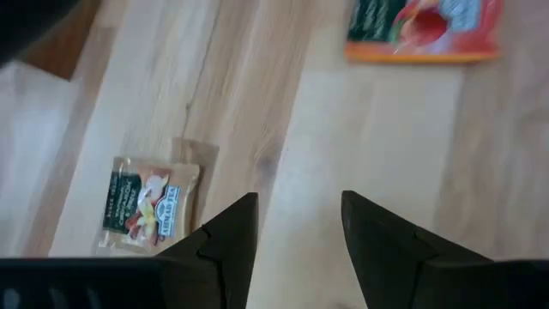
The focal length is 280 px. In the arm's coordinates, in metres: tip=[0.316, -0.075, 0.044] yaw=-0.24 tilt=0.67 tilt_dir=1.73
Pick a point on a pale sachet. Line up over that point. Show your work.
Pale sachet: at (147, 206)
Where the gripper would land: (321, 212)
Offset right in the image ~ -0.119 m
Offset up in the image ~ 0.007 m
Image right, in the arm's axes = (cos(yaw), sin(yaw)) = (cos(-0.24), sin(-0.24)) = (0.971, -0.238)
Image up, in the arm's axes = (-sin(yaw), cos(yaw)) = (0.238, 0.971)
Move = offset right * image right + offset up * image up = -0.119 * (0.971, -0.238) + 0.007 * (0.238, 0.971) = (-0.114, 0.035) m
Target = tip + move = (0.316, -0.075) + (-0.114, 0.035) = (0.202, -0.040) m
Distance to move = sqrt((-0.114)**2 + 0.035**2) = 0.119 m
Lined up already (within 0.02 m)? 0.119 >= 0.02, so no
